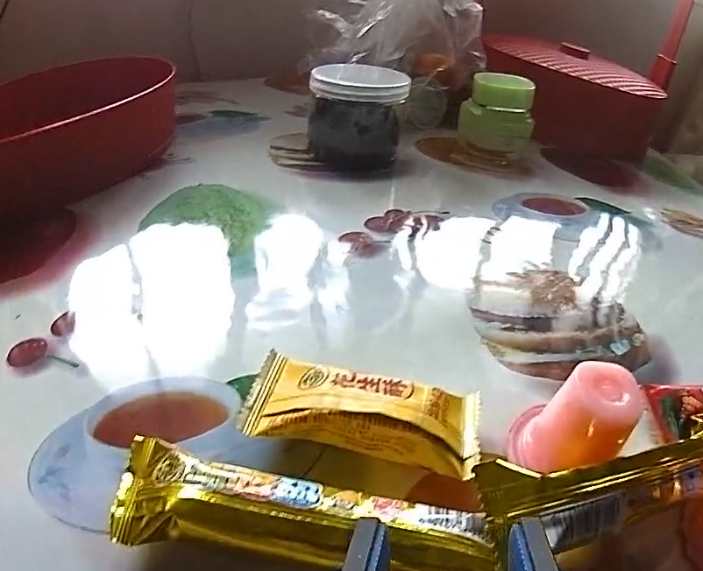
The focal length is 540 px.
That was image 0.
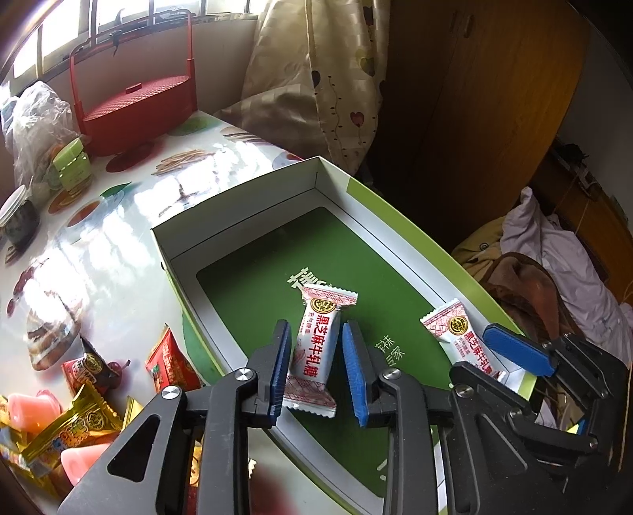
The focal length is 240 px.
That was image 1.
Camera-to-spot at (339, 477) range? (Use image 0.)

0.169m or so.

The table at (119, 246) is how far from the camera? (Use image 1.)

About 0.160m from the camera.

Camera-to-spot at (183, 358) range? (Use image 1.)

I'd say 0.108m.

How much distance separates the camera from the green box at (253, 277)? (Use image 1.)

Somewhere near 0.158m.

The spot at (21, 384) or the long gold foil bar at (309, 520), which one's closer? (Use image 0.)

The long gold foil bar at (309, 520) is the nearer one.

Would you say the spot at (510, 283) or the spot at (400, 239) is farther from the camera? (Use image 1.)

The spot at (510, 283) is the farther one.

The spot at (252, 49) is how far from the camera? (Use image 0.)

About 0.550m from the camera.

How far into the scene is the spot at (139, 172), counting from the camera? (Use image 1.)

Looks like 0.220m.

